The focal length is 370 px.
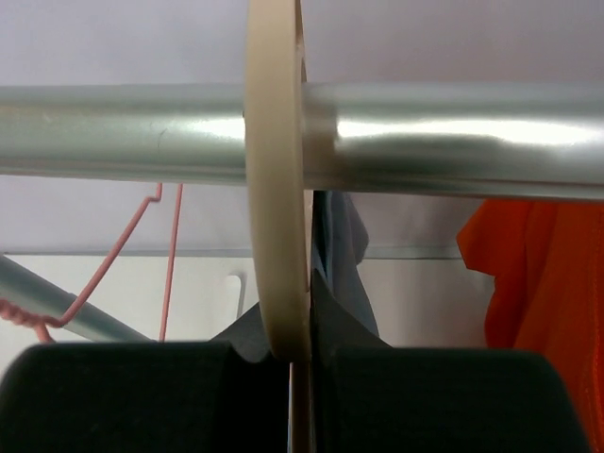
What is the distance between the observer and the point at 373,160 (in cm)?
8.2

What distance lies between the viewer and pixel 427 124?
7.9cm

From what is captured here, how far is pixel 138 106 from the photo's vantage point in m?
0.082

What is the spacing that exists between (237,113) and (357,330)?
0.182ft

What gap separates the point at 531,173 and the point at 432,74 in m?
0.307

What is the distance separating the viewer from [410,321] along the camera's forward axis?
57.1 cm

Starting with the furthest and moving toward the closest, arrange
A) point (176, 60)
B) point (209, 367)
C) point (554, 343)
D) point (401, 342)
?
point (401, 342) > point (176, 60) > point (554, 343) > point (209, 367)

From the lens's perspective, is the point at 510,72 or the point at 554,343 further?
the point at 510,72

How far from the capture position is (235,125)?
0.260 feet

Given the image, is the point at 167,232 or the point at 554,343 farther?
the point at 167,232

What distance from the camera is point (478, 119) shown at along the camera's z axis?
78 millimetres

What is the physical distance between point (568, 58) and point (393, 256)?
0.383 meters

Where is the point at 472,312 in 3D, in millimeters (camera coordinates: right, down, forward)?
(267, 134, 560)

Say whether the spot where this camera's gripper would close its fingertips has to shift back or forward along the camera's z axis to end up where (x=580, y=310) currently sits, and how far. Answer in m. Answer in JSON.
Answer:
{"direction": "forward", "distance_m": 0.069}

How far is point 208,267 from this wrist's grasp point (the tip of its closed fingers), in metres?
0.571

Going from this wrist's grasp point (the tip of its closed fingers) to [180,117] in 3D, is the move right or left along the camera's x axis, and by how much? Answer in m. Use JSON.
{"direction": "left", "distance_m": 0.025}

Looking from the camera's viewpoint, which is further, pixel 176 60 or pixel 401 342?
pixel 401 342

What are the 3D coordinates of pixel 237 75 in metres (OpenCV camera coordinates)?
(-0.063, -0.152, 0.369)

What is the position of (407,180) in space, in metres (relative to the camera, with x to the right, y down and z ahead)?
(0.025, -0.011, 0.084)

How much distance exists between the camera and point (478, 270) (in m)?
0.419

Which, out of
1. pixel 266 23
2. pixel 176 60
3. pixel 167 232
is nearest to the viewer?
pixel 266 23

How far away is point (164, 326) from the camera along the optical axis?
63.6 cm

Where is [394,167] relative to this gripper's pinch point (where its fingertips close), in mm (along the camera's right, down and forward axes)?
(22, -30, -67)

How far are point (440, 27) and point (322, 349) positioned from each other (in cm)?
32.6

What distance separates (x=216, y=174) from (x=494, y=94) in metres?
0.065

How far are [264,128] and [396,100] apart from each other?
3.7 centimetres

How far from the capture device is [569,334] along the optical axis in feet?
0.751
